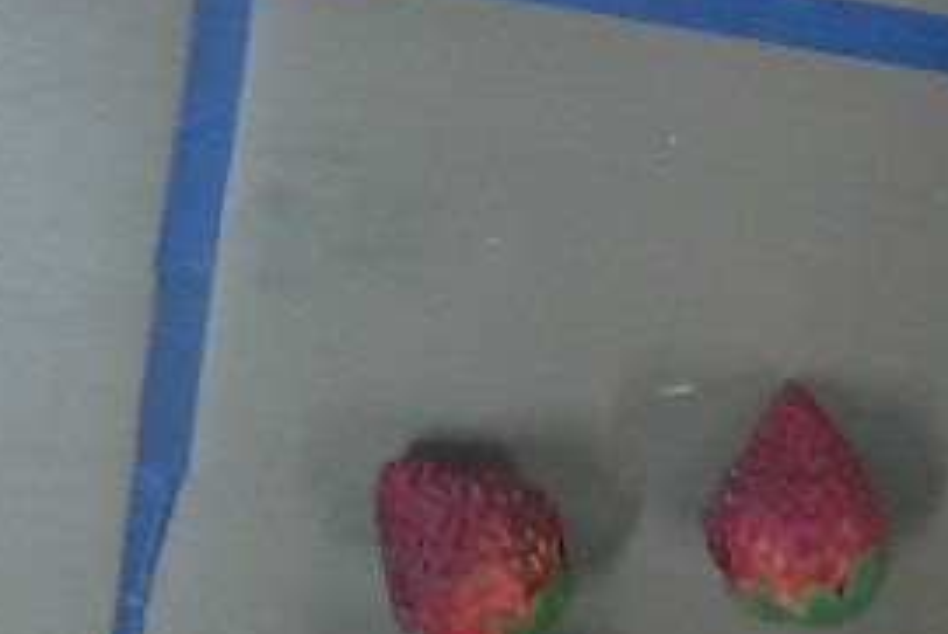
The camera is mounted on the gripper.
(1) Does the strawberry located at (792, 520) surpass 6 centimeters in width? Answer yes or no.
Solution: No.
